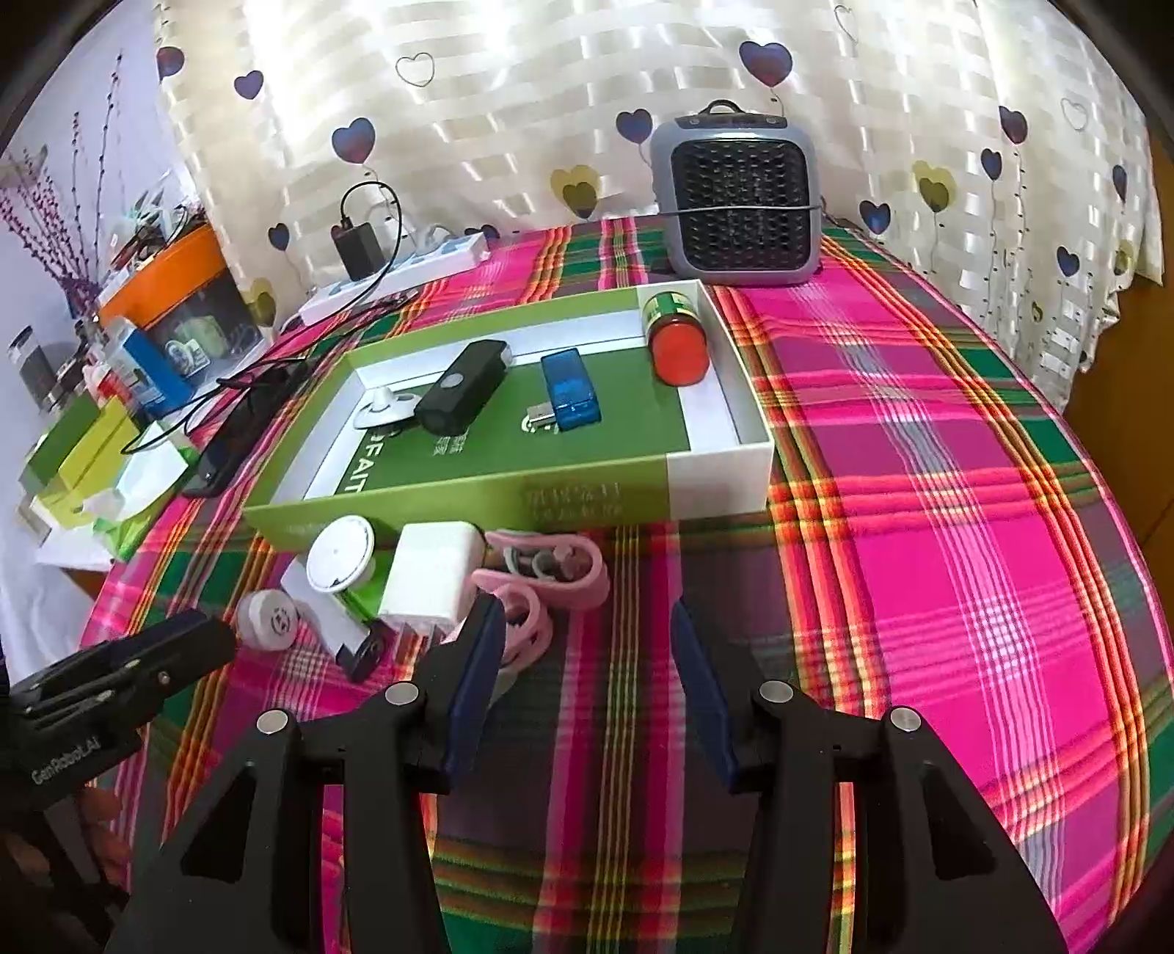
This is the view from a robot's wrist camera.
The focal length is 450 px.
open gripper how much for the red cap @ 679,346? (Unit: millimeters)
27 millimeters
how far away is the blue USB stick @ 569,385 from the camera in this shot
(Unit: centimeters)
21.5 centimeters
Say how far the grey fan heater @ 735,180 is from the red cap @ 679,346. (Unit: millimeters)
149 millimeters
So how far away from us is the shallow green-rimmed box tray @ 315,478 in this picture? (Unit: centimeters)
23.4 centimeters
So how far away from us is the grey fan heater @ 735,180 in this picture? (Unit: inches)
9.2 inches
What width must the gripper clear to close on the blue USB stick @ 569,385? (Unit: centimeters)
2.2 centimeters
